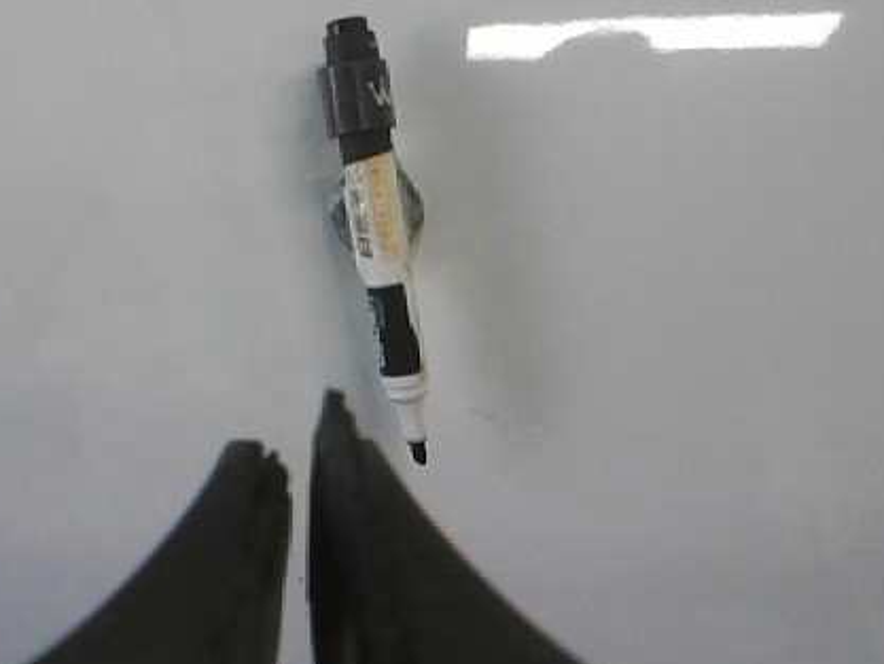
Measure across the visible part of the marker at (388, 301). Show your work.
Real size ~ 13.6 cm
Edges: (345, 20), (412, 454)
Size in pixels = sqrt((412 - 345)**2 + (454 - 20)**2) = 439 px
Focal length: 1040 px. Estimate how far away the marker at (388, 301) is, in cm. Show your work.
Distance = focal length * real size / size in pixels = 1040 * 13.6 / 439 = 32.2 cm
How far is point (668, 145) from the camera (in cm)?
33.1
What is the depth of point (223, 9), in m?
0.337
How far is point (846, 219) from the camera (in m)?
0.329
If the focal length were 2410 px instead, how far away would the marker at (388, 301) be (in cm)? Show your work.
Distance = focal length * real size / size in pixels = 2410 * 13.6 / 439 = 74.7 cm
